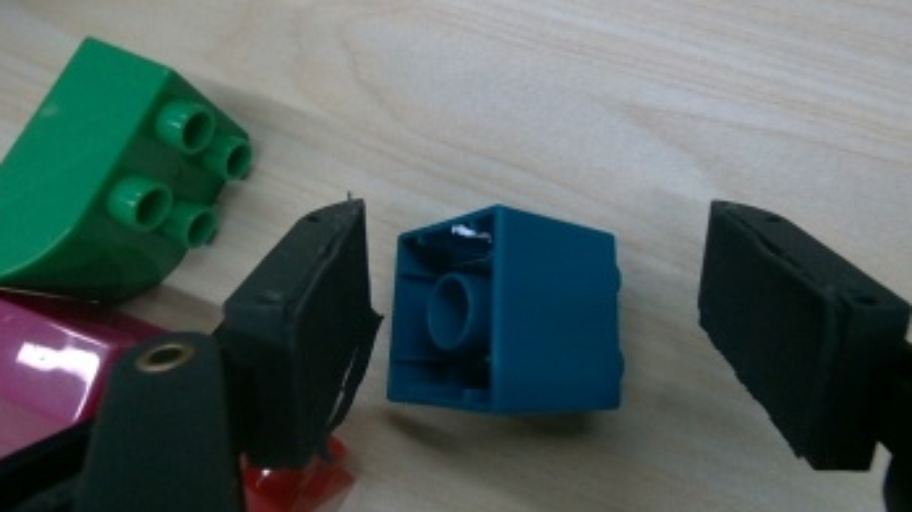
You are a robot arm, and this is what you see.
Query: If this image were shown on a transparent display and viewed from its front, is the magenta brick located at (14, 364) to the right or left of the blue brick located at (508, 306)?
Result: left
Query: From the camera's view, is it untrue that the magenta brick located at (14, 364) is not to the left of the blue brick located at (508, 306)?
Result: yes
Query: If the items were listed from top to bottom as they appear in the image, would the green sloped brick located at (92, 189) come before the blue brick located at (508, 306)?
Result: yes
